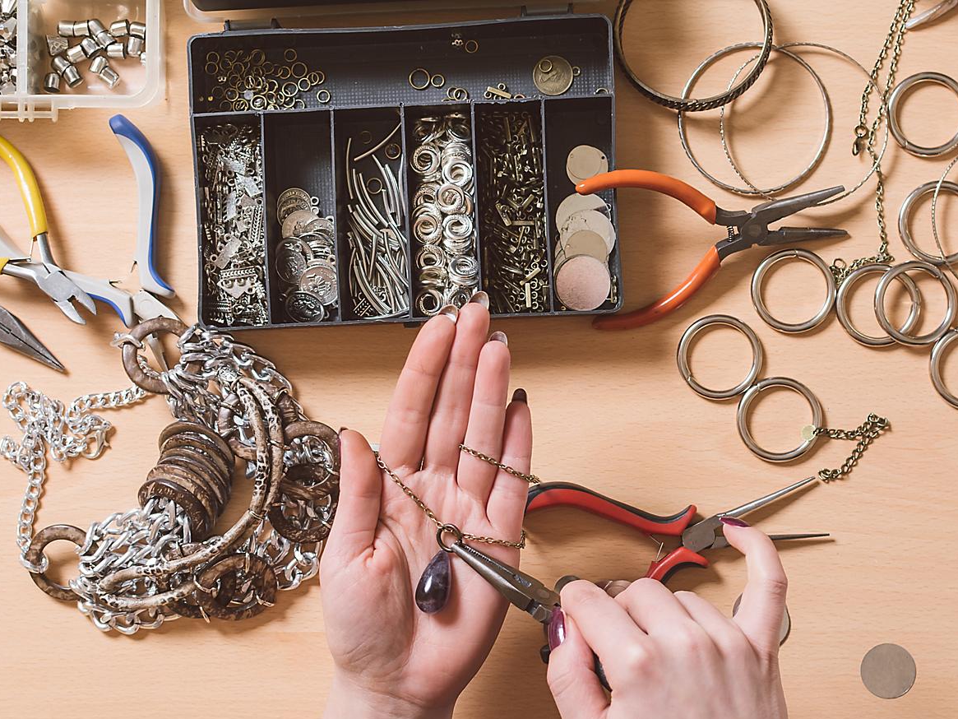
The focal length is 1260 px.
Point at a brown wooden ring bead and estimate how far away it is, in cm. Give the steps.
Pixel: (39, 558)
Opposite edges: (49, 596), (56, 525)
Span in the image = √((56 − 49)² + (596 − 525)²) = 71 px
Actual span ≈ 3.3 cm
Depth = focal length × actual span ÷ span in the image = 1260 × 3.3 ÷ 71 = 58.6 cm
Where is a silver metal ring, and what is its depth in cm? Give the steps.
Pixel: (689, 346)
Opposite edges: (682, 333), (756, 379)
Span in the image = √((756 − 682)² + (379 − 333)²) = 87 px
Actual span ≈ 4.1 cm
Depth = focal length × actual span ÷ span in the image = 1260 × 4.1 ÷ 87 = 59.4 cm
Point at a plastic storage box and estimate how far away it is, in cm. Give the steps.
Pixel: (392, 99)
Opposite edges: (198, 155), (611, 88)
Span in the image = √((611 − 198)² + (155 − 88)²) = 418 px
Actual span ≈ 19.7 cm
Depth = focal length × actual span ÷ span in the image = 1260 × 19.7 ÷ 418 = 59.4 cm
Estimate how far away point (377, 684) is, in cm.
55.0
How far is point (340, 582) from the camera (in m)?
0.538
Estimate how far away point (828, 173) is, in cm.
60.1
